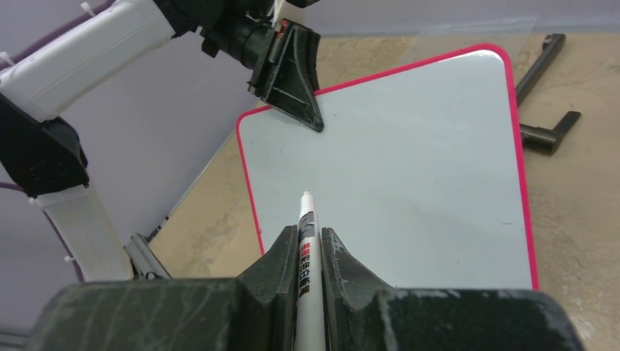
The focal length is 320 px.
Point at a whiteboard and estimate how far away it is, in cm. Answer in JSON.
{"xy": [409, 172], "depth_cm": 35.4}
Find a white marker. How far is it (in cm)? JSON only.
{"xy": [311, 322], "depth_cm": 8.9}
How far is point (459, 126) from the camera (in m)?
0.320
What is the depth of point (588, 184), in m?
0.375
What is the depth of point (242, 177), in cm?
72.1
